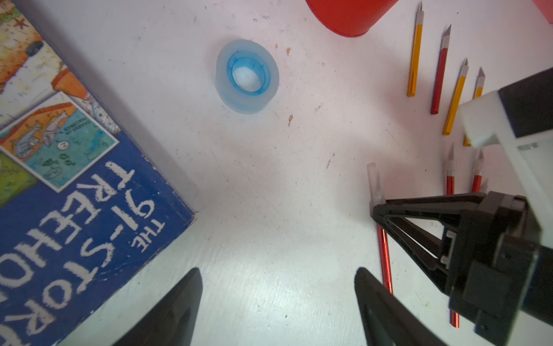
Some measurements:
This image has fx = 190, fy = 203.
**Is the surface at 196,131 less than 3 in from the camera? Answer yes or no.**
No

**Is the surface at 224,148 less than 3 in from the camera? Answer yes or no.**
No

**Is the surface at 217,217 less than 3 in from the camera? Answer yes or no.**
No

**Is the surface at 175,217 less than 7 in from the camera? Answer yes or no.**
Yes

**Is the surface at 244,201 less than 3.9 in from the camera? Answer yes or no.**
No

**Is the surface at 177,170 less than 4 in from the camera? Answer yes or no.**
No

